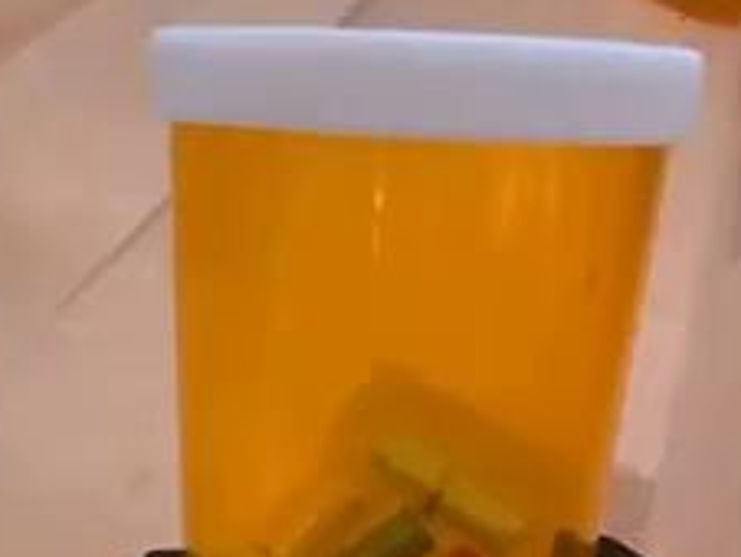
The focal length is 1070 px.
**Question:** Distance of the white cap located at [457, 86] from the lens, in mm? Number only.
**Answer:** 70

